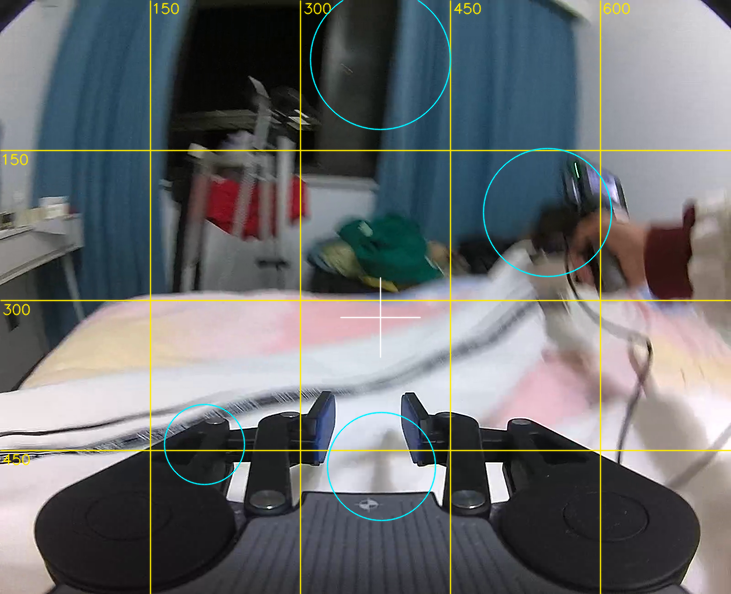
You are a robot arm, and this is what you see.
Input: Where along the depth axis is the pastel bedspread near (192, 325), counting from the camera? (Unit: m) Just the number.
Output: 0.38
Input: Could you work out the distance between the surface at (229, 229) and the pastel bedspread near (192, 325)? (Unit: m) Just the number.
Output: 0.95
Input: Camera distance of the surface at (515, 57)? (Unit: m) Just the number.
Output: 1.44
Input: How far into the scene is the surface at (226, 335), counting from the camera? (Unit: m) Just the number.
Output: 0.38
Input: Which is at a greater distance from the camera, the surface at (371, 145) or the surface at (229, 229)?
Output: surface at (371, 145)
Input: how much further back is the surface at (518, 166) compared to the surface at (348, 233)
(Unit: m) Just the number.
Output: 0.31
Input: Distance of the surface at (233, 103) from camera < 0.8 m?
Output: No.
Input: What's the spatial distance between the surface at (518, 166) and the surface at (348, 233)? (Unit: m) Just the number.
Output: 1.13
